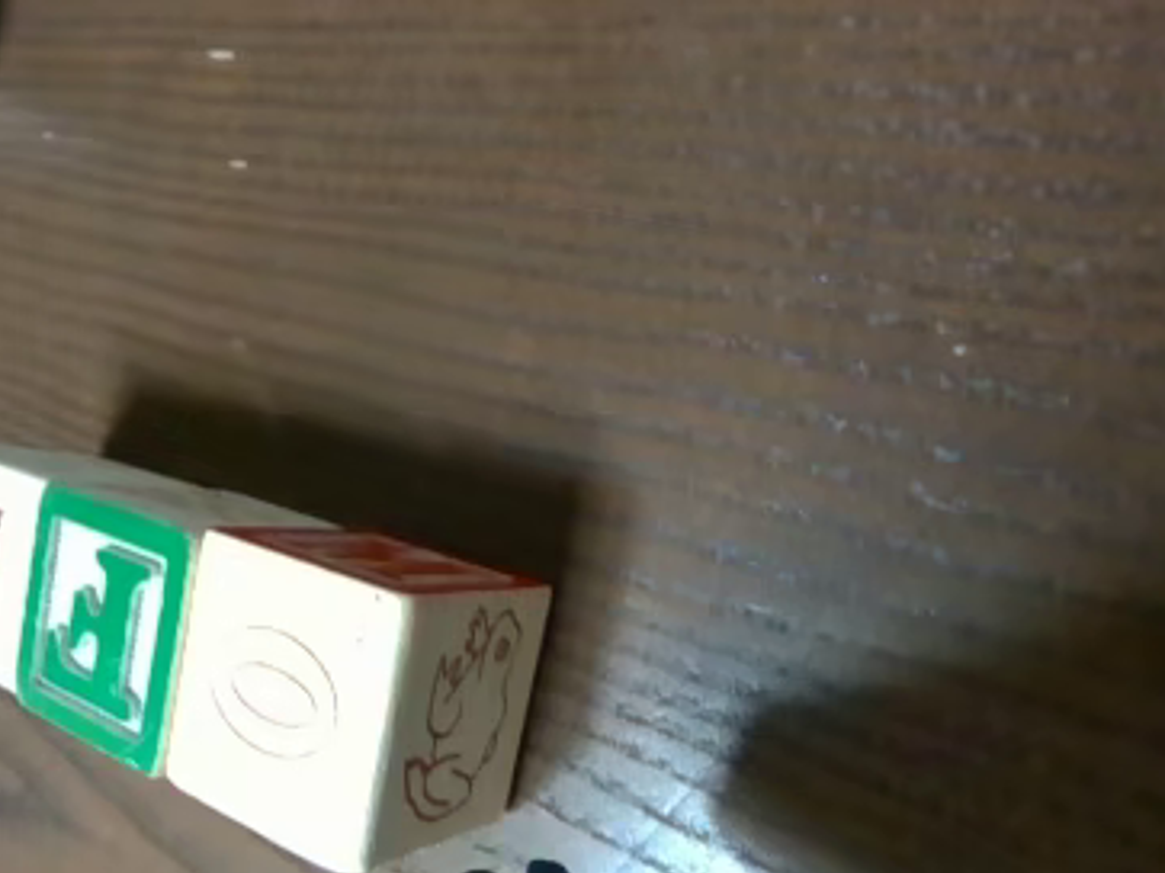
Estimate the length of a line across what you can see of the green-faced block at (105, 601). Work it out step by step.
True span ~ 2.9 cm
Edge pixels: (85, 740), (120, 505)
Apparent span = sqrt((120 - 85)**2 + (740 - 505)**2) = 238 px
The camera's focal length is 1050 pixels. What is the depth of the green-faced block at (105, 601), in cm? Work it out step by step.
Depth = focal length * true span / apparent span = 1050 * 2.9 / 238 = 12.8 cm
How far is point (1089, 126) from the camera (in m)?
0.09
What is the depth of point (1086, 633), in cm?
9.4
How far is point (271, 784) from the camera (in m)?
0.11
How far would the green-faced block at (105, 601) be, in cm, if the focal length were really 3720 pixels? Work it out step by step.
Depth = focal length * true span / apparent span = 3720 * 2.9 / 238 = 45.3 cm
